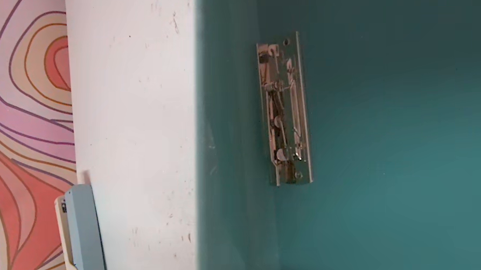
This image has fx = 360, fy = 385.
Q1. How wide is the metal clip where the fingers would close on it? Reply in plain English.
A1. The estimated width of the metal clip is 2.9 cm.

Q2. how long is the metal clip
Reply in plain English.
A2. Judging from the image, the metal clip is about 9.6 cm long.

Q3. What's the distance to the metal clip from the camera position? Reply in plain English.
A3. The camera depth at the metal clip is 25.9 cm.

